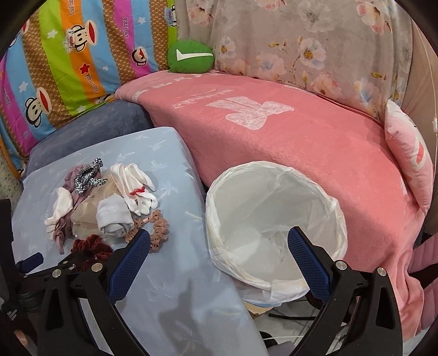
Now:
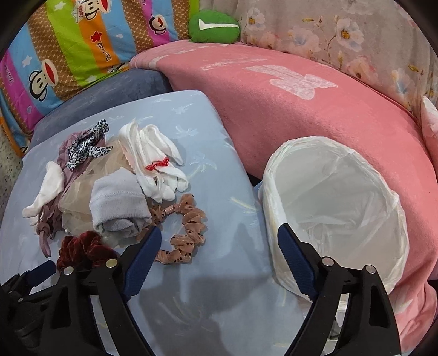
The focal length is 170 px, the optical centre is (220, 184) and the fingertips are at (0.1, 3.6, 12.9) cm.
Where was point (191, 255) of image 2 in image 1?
[158, 247]
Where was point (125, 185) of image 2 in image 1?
[117, 204]
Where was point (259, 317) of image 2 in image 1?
[202, 289]
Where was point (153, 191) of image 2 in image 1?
[135, 208]
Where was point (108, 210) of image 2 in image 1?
[108, 219]
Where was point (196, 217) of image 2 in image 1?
[161, 223]
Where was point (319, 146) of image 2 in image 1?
[259, 169]
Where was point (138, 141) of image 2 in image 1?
[124, 176]
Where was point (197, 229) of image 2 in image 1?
[161, 230]
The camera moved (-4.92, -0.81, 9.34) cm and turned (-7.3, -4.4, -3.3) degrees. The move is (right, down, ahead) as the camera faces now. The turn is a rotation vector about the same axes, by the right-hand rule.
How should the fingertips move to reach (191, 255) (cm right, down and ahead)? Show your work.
Same point in image 1: (158, 247)
Lens distortion: too large to triangulate
Estimated depth: about 14.5 cm
Right of the camera: about -2.7 cm
Down from the camera: about 6.5 cm
Offset = (right, down, depth) - fingertips = (-2.7, 6.5, 14.5) - (0.1, 3.6, 12.9) = (-2.8, 2.9, 1.6) cm
If I closed now, would that point be between the fingertips? no
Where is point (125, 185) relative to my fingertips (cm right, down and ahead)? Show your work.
Same point in image 1: (117, 204)
Lens distortion: too large to triangulate
Estimated depth: about 13.8 cm
Right of the camera: about -8.6 cm
Down from the camera: about 0.1 cm
Offset = (right, down, depth) - fingertips = (-8.6, 0.1, 13.8) - (0.1, 3.6, 12.9) = (-8.7, -3.5, 0.9) cm
If I closed now, would that point be between the fingertips? no
